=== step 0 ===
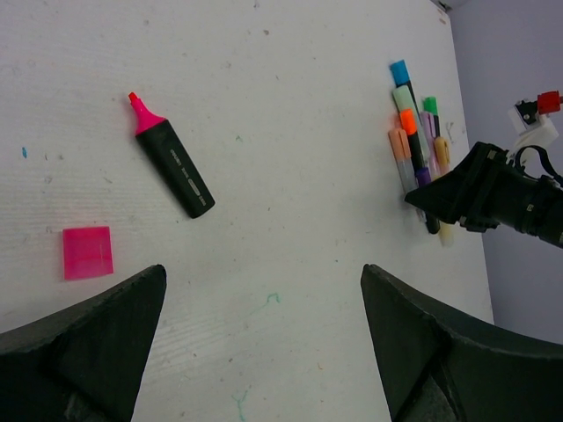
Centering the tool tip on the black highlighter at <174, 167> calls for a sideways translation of 73 mm left.
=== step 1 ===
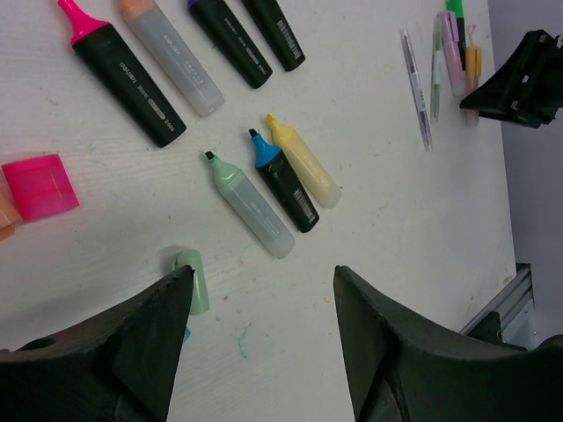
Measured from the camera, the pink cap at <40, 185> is 174 mm away.
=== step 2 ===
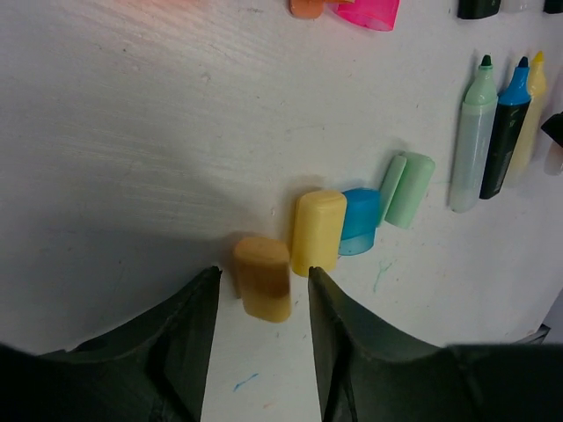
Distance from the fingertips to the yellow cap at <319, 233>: 28 mm.
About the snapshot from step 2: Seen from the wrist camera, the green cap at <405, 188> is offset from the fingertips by 71 mm right.
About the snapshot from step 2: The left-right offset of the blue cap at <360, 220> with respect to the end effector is 45 mm right.
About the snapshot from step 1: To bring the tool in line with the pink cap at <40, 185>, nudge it left.
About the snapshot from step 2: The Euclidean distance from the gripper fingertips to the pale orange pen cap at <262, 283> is 6 mm.
